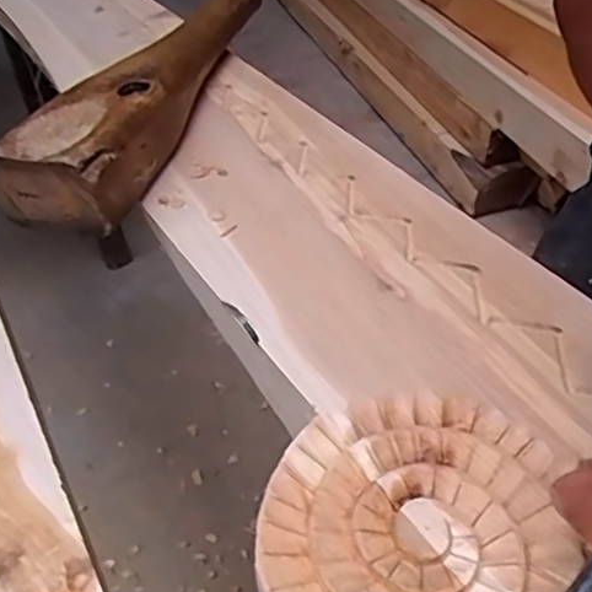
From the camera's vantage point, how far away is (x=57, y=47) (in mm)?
582

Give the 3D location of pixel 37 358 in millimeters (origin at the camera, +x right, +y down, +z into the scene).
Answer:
(-410, 98, 1095)

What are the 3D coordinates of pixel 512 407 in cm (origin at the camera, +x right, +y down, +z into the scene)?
(8.1, 4.2, 26.6)

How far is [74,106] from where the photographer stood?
36.4 centimetres

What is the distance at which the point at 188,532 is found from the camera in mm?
880

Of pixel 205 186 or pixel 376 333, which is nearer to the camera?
pixel 376 333

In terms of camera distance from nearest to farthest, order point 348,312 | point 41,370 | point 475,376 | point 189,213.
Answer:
point 475,376 → point 348,312 → point 189,213 → point 41,370

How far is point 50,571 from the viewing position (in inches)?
8.95

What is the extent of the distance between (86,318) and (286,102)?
32.12 inches

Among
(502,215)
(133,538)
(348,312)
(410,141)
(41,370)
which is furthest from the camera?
(410,141)

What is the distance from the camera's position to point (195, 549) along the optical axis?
865mm

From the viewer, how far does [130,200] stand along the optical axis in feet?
1.184

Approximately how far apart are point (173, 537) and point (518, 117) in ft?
2.751

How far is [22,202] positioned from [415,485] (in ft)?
0.767

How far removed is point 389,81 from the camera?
5.167 ft

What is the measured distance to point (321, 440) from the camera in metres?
0.263

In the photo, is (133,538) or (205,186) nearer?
(205,186)

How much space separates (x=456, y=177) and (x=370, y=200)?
1037 millimetres

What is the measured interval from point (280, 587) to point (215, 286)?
0.137m

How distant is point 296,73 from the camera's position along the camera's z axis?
6.020 ft

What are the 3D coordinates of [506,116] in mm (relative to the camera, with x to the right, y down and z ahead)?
(353, -302, 1171)

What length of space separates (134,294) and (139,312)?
0.143 ft

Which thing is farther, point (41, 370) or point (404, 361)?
point (41, 370)
